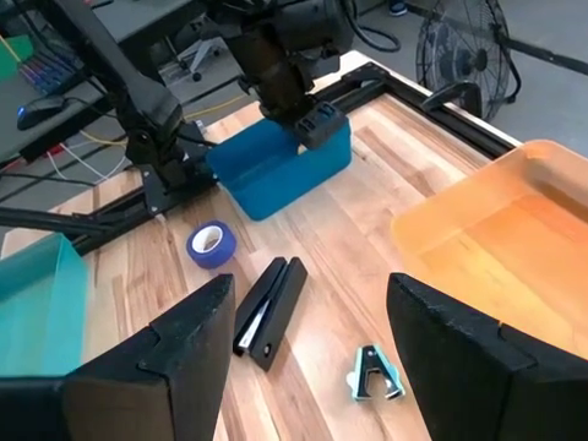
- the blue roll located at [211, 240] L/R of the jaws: left
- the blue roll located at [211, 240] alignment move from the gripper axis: 0.103 m left, then 0.156 m down
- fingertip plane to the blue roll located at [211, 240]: 0.394 m
